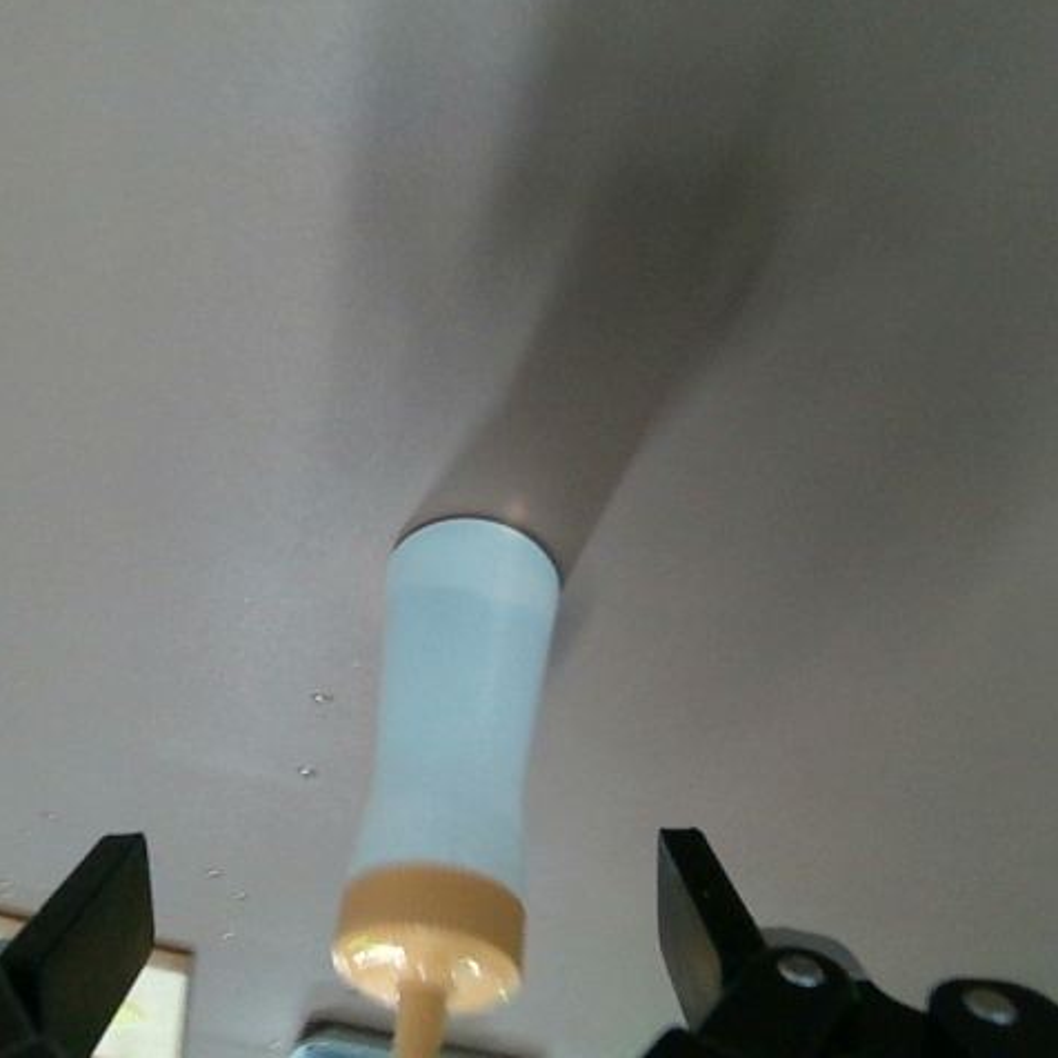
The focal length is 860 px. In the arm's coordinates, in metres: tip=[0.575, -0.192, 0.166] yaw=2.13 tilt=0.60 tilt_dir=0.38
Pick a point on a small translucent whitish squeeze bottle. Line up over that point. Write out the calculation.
Small translucent whitish squeeze bottle: pixel (430, 912)
Going straight down, the gripper lands at: (489, 376)
Gap right in the image ≈ -0.001 m
Gap up in the image ≈ -0.073 m
Image right, in the arm's axes = (cos(yaw), sin(yaw)) = (cos(2.13), sin(2.13)) = (-0.531, 0.848)
Image up, in the arm's axes = (-sin(yaw), cos(yaw)) = (-0.848, -0.531)
Move = gap right × image right + gap up × image up = -0.001 × (-0.531, 0.848) + (-0.073) × (-0.848, -0.531) = (0.062, 0.038) m
Goal = tip + move = (0.575, -0.192) + (0.062, 0.038) = (0.637, -0.154) m
Length of the move = √(0.062² + 0.038²) = 0.073 m
Lined up already (within 0.02 m)? 0.073 ≥ 0.02, so no
